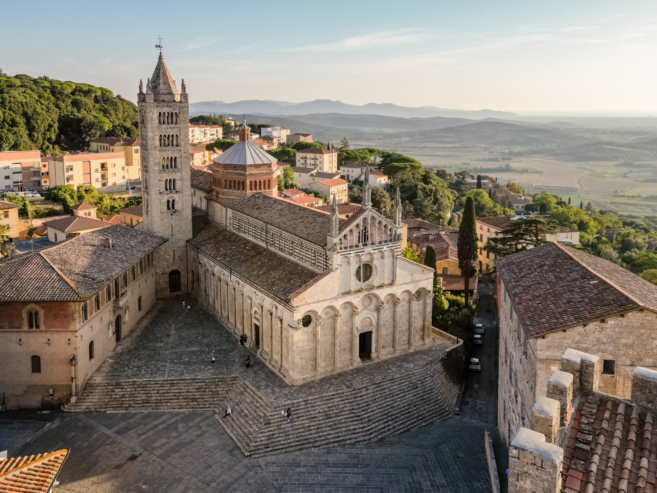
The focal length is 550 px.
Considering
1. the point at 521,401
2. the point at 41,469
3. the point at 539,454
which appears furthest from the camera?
the point at 521,401

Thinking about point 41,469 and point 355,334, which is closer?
point 41,469

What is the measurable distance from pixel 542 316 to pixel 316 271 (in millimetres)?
14455

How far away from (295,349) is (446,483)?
34.9ft

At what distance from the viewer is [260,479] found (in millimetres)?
24953

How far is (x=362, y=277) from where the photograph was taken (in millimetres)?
32594

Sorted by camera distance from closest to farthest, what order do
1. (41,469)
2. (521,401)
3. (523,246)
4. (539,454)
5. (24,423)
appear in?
1. (539,454)
2. (41,469)
3. (521,401)
4. (24,423)
5. (523,246)

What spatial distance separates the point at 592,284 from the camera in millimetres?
22578

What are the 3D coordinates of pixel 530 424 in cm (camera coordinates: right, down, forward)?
(354, 311, 955)

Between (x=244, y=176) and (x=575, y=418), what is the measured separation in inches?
1504

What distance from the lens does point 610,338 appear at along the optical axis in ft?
65.4

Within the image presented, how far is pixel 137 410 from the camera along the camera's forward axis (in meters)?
30.5

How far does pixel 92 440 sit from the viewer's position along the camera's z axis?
27.6 m

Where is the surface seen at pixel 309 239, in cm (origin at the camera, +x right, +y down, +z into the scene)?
(-112, -43, 3288)

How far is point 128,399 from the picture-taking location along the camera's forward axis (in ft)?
102

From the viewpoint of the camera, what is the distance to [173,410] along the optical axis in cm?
3058

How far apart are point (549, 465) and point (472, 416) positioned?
2431cm

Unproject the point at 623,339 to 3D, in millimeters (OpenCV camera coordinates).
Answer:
(10713, 3388, 19828)

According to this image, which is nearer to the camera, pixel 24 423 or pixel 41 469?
pixel 41 469

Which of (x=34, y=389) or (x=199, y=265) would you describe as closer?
(x=34, y=389)

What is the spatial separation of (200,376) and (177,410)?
7.65 feet

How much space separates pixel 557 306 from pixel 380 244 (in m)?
12.5

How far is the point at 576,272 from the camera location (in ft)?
79.5
